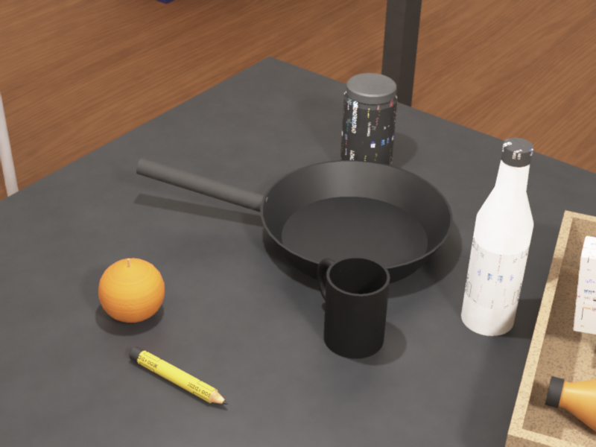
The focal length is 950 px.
**Question:** For a 1 inch opening, is the bottle located at x=500, y=246 narrow enough? (Y/N)
**Answer:** N

**Question:** Please, the length of the jar in inches?
**Answer:** The longest measurement of the jar is around 4.7 inches.

**Question:** Checking: how far is the pan located at x=338, y=212 from the bottle located at x=500, y=246 in inches?
**Answer:** Measured in 3D, the distance from the pan located at x=338, y=212 to the bottle located at x=500, y=246 is 12.0 inches.

**Question:** Judging by the image, how wide do you think the jar is in inches?
**Answer:** The width across the jar works out to 2.8 inches.

**Question:** For this image, determine the depth of the bottle located at x=500, y=246. In inches, please.
**Answer:** The depth at the bottle located at x=500, y=246 is 39.4 inches.

